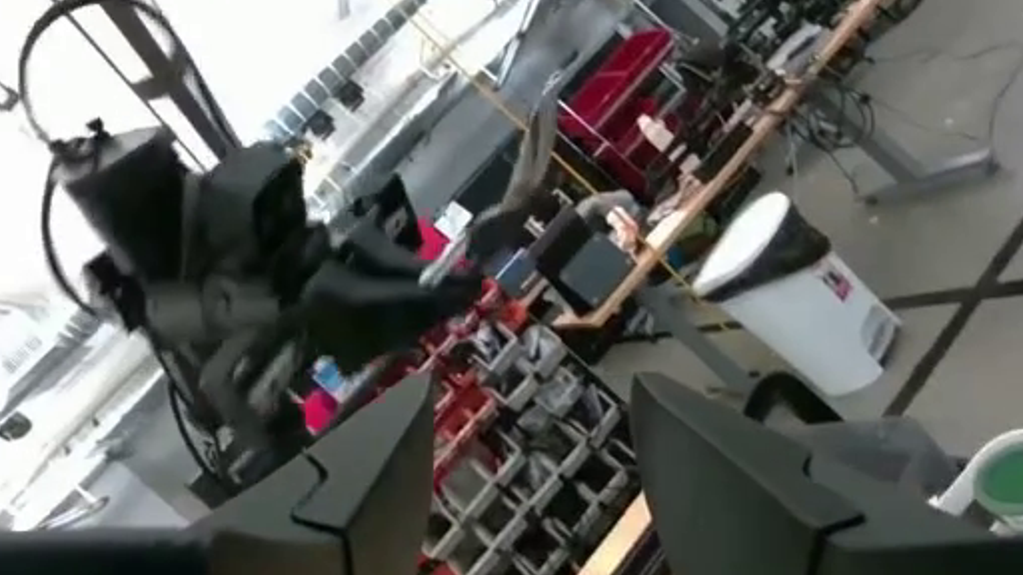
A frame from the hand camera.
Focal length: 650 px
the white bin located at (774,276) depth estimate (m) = 2.035
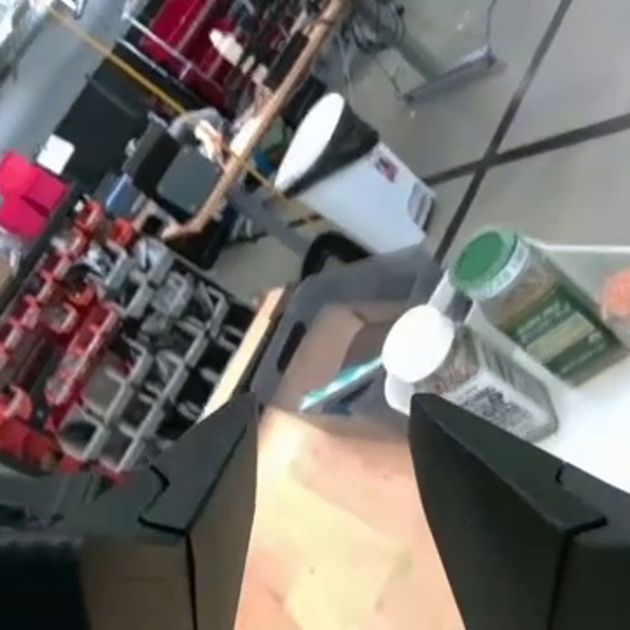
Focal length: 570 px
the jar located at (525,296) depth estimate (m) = 0.304
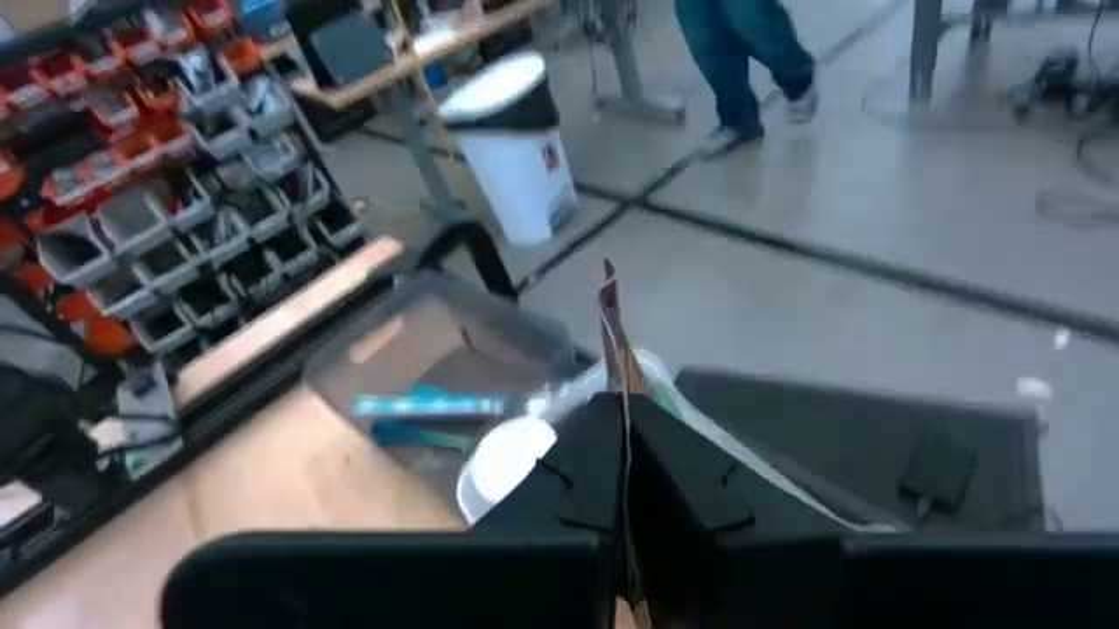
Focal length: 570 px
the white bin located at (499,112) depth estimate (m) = 1.920
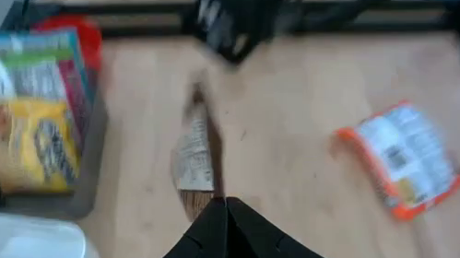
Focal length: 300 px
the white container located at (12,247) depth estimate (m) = 0.364
